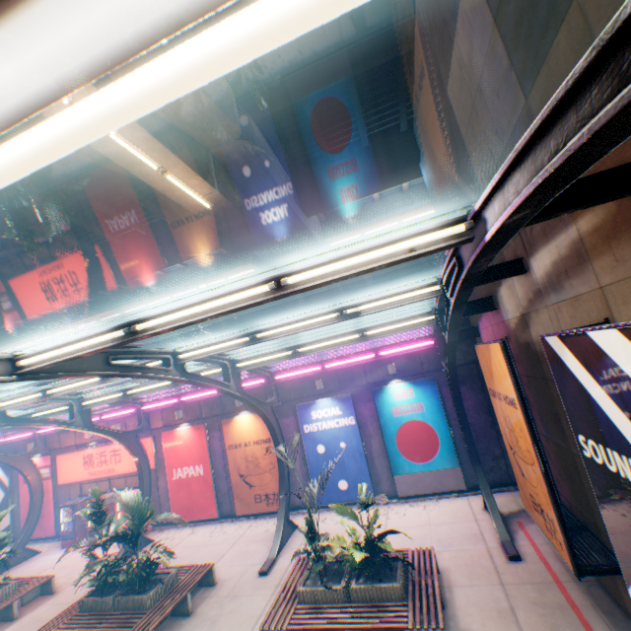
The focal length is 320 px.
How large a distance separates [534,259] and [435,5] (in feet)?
21.3

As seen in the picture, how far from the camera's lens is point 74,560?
14.2m

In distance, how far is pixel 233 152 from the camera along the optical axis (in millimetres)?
11180

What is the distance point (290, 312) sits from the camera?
38250 mm

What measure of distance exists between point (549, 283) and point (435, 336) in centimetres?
654

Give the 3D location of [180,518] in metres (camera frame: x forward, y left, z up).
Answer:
(9.61, 4.10, -6.17)

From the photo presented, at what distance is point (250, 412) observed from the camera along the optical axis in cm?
1505

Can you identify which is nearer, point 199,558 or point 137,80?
point 137,80

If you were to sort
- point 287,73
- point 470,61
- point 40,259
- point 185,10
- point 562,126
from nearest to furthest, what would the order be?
1. point 185,10
2. point 562,126
3. point 470,61
4. point 287,73
5. point 40,259

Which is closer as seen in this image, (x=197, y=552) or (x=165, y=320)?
(x=165, y=320)

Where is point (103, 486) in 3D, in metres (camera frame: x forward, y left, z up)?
(17.06, 11.49, -9.25)

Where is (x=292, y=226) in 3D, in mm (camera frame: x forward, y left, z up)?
(15688, 1152, 4437)

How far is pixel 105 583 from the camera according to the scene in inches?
327

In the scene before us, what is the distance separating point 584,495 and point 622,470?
14.8 ft

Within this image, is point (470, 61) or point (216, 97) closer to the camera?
point (470, 61)

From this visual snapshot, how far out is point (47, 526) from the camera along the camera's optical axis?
1762 cm

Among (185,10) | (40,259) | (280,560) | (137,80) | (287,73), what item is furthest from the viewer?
(40,259)

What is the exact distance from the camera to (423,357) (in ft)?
43.3

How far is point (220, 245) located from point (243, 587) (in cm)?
1367

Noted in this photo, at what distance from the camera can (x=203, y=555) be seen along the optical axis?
12008mm

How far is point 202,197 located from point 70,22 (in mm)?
11314

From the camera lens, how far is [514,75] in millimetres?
4926

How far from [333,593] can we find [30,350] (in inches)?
1489
